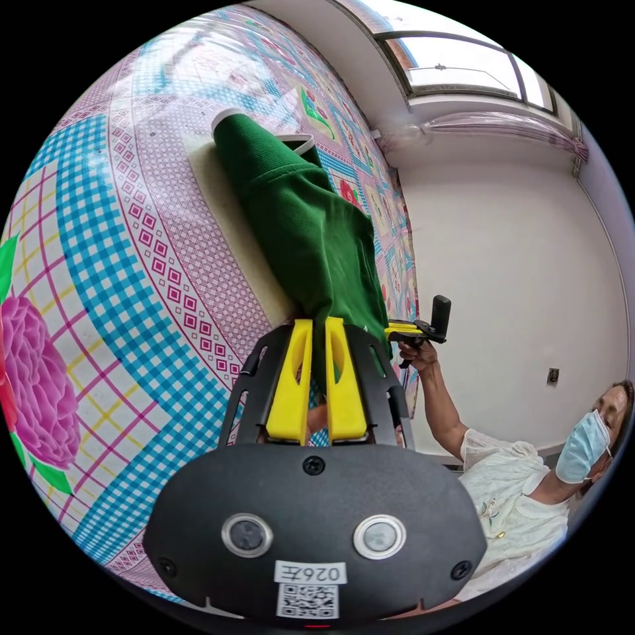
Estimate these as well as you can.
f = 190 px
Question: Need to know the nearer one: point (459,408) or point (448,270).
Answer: Point (459,408).

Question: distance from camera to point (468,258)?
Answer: Roughly 1035mm.

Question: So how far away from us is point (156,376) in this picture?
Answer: Roughly 79mm.

